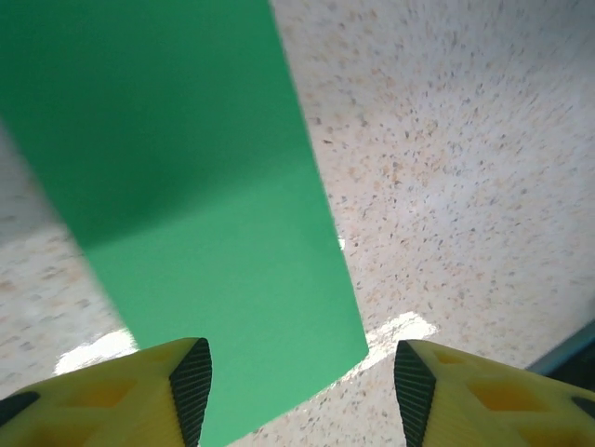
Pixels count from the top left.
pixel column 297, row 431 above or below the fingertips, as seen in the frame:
Below.
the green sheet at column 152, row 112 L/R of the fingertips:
Left.
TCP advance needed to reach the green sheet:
6.6 cm.
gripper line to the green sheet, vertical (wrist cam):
Up by 4.9 cm.
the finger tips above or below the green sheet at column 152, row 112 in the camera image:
Below.
